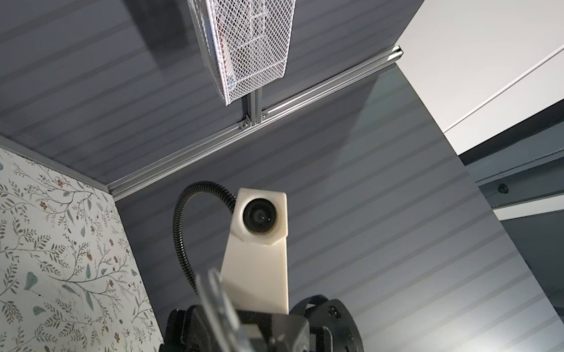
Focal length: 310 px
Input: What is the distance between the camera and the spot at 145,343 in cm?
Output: 62.7 cm
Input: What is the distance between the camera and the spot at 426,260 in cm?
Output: 87.5 cm
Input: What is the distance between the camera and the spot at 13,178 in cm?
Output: 43.3 cm
